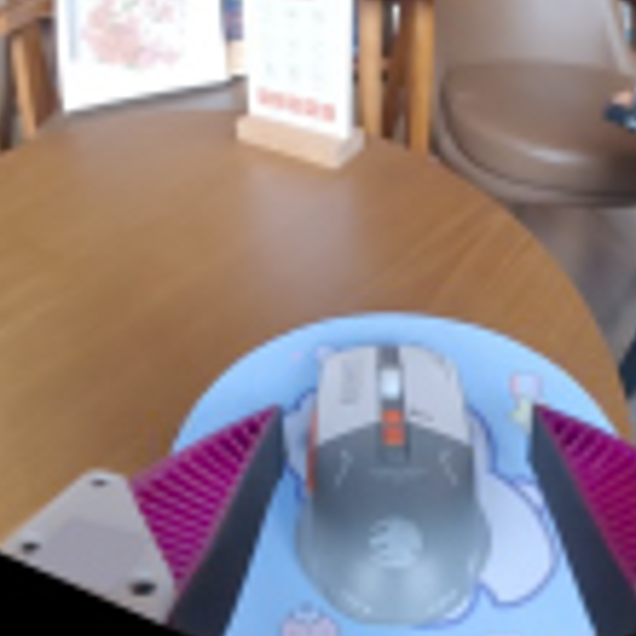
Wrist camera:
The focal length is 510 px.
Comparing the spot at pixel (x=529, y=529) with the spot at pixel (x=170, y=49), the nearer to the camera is the spot at pixel (x=529, y=529).
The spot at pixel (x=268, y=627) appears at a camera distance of 161 millimeters.
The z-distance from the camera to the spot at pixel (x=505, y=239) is 311 millimeters.
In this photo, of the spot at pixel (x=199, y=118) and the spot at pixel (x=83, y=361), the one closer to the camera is the spot at pixel (x=83, y=361).
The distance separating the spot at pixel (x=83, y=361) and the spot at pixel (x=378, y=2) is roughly 607 millimeters.
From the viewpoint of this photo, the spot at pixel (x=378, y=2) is 598 millimeters away.
